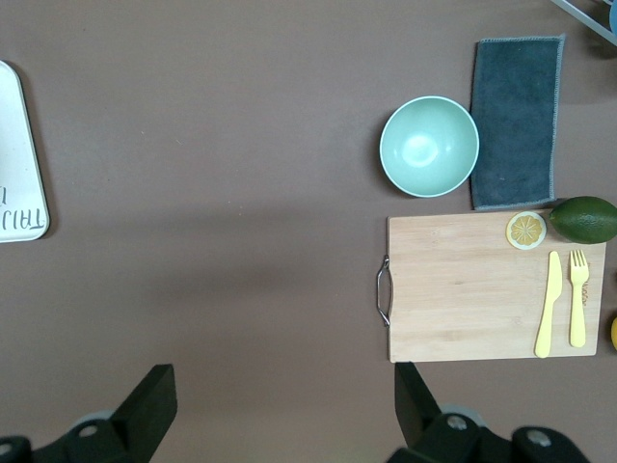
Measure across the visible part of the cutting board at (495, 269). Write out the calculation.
Real size ≈ 23.6 cm
Opposite edges: (494, 213), (499, 358)
Size in pixels = √((499 - 494)² + (358 - 213)²) = 145 px
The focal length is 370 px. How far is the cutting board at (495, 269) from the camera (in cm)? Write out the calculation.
Distance from the camera = focal length × real size / size in pixels = 370 × 23.6 / 145 = 60.2 cm
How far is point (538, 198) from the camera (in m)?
0.557
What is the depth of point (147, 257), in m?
0.586
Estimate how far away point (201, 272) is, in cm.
58.9
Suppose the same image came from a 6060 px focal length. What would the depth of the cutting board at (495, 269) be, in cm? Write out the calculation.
Distance from the camera = focal length × real size / size in pixels = 6060 × 23.6 / 145 = 986.3 cm
